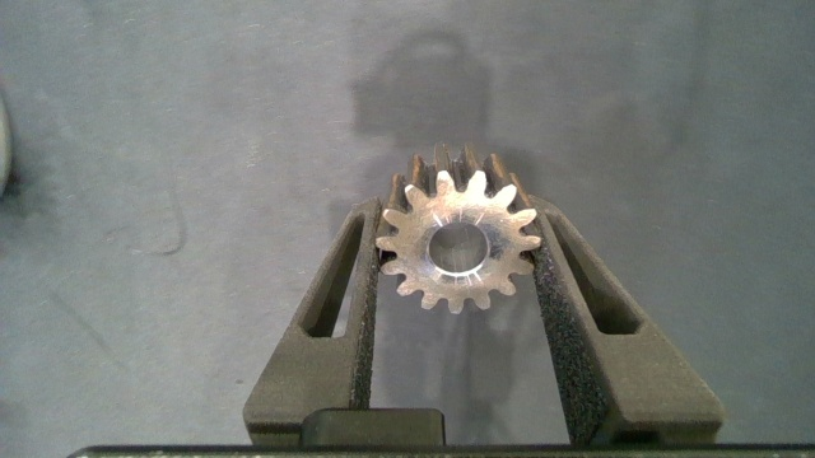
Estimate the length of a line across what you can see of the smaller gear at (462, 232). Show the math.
True span ≈ 3.5 cm
Edge pixels: (388, 206), (521, 253)
Span in pixels = sqrt((521 - 388)^2 + (253 - 206)^2) = 141 px
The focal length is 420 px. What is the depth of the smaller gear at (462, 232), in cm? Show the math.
Depth = focal length * true span / span in pixels = 420 * 3.5 / 141 = 10.4 cm
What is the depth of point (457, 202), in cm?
9.9
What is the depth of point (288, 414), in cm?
6.4
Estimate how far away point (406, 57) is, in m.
0.177
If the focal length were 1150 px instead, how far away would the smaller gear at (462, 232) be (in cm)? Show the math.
Depth = focal length * true span / span in pixels = 1150 * 3.5 / 141 = 28.5 cm
